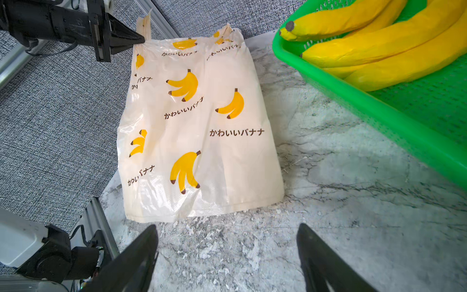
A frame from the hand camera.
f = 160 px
The bag seen at column 198, row 163 vs. the green basket seen at column 417, row 112: which is closer to the gripper fingertips?
=> the bag
Seen from the camera, does the banana seen at column 188, row 83 have to move closer or farther to get over to the green basket seen at column 417, row 112?
=> closer
Looking at the picture, would you say the green basket seen at column 417, row 112 is left or right of the banana seen at column 188, row 83?
=> right
On screen, relative to the bag seen at column 198, row 163, is the banana seen at column 188, row 83 up or down?
=> up
